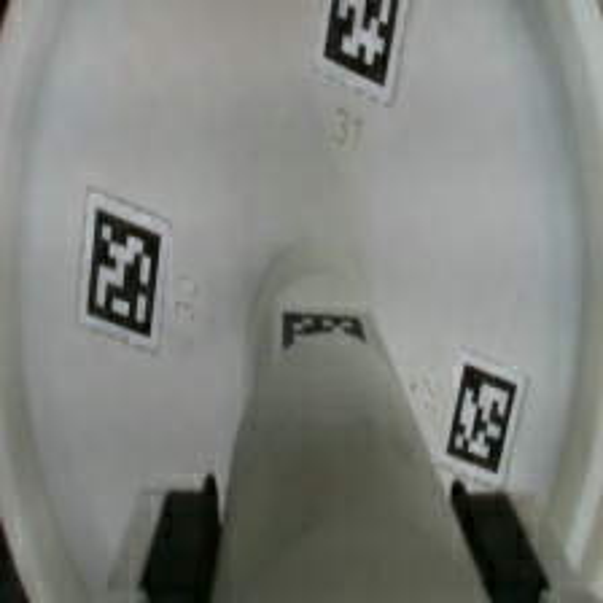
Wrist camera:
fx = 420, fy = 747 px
The surface at column 563, row 405 sits 15 cm from the camera.
The surface at column 230, row 378 lies at a distance from the surface at column 44, row 39 of about 8 cm.
The surface at column 230, row 378 is at a depth of 14 cm.
Taking depth into account, the surface at column 181, row 329 and the surface at column 200, row 380 are 1 cm apart.
The surface at column 200, row 340 and the surface at column 563, row 405 are 13 cm apart.
Looking through the camera, the surface at column 168, row 332 is about 14 cm away.
Looking through the camera, the surface at column 181, row 329 is about 14 cm away.
Of the surface at column 44, row 39 and the surface at column 200, row 380, the one sitting further away is the surface at column 200, row 380.
